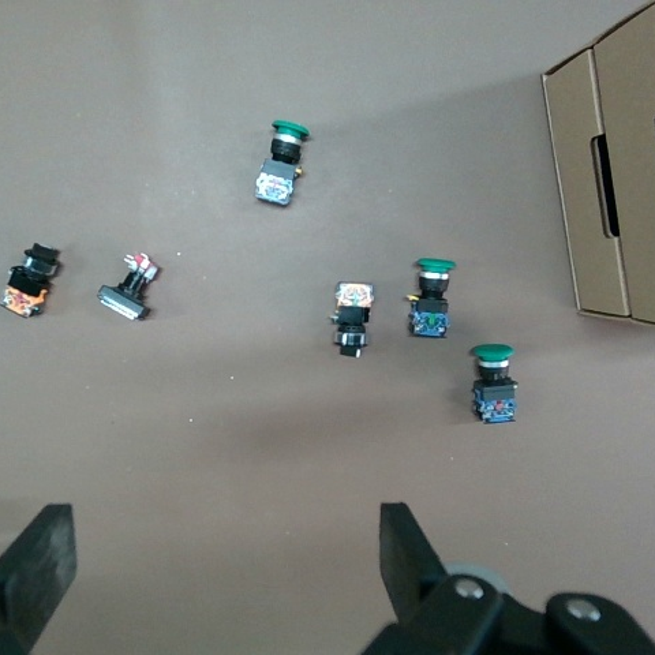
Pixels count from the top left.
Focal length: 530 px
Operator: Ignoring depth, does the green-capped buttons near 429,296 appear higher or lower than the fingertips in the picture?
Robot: higher
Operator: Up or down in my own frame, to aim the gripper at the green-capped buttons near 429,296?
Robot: up
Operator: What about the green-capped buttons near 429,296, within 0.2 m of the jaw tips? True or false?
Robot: false
